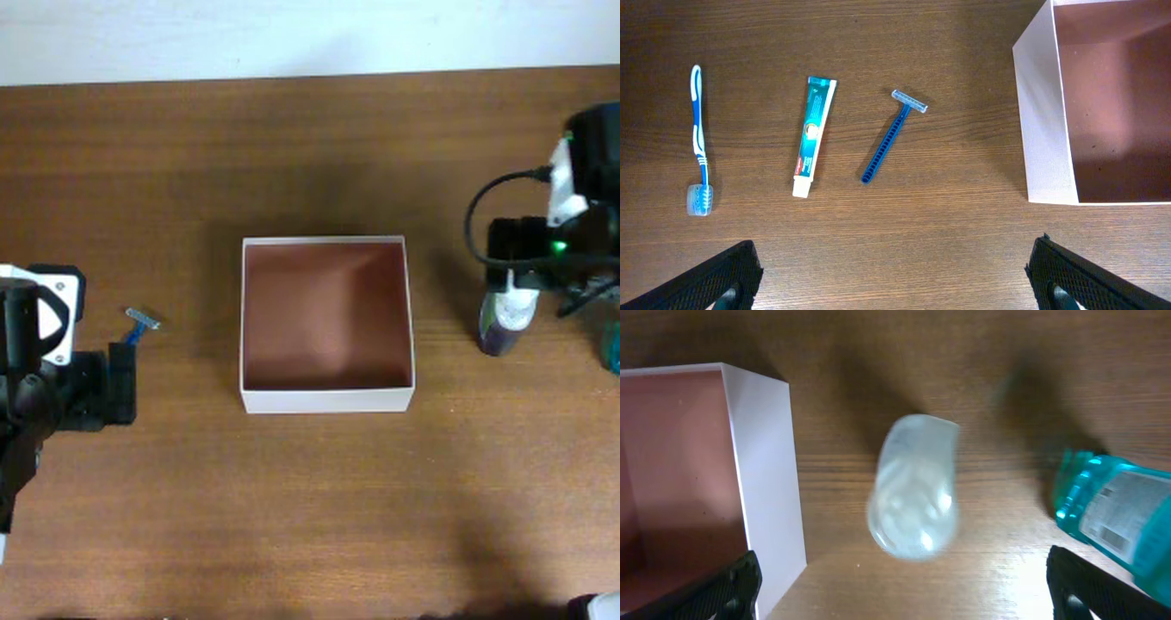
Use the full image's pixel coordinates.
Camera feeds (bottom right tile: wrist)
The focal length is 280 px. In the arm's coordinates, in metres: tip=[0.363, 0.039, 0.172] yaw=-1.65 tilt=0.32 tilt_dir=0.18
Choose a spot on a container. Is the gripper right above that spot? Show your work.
Container: at (761, 465)
Where the gripper would land: (901, 519)
Error right in the image ≈ -0.114 m
Error up in the image ≈ 0.018 m
Image right, in the arm's axes = (cos(yaw), sin(yaw)) = (cos(-1.65), sin(-1.65)) = (-0.079, -0.997)
Image up, in the arm's axes = (-sin(yaw), cos(yaw)) = (0.997, -0.079)
Move = error right × image right + error up × image up = -0.114 × (-0.079, -0.997) + 0.018 × (0.997, -0.079) = (0.027, 0.112) m
Target = tip + move = (0.363, 0.039) + (0.027, 0.112) = (0.390, 0.151) m
Distance to move = √(0.027² + 0.112²) = 0.115 m
Lined up (within 0.02 m)? 0.115 ≥ 0.02, so no
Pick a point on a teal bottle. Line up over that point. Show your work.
Teal bottle: at (1114, 521)
Where the gripper would land: (901, 519)
Error right in the image ≈ 0.144 m
Error up in the image ≈ -0.015 m
Image right, in the arm's axes = (cos(yaw), sin(yaw)) = (cos(-1.65), sin(-1.65)) = (-0.079, -0.997)
Image up, in the arm's axes = (-sin(yaw), cos(yaw)) = (0.997, -0.079)
Move = error right × image right + error up × image up = 0.144 × (-0.079, -0.997) + (-0.015) × (0.997, -0.079) = (-0.026, -0.142) m
Target = tip + move = (0.363, 0.039) + (-0.026, -0.142) = (0.337, -0.103) m
Distance to move = √((-0.026)² + (-0.142)²) = 0.144 m
Lined up to begin with (within 0.02 m)? 0.144 ≥ 0.02, so no
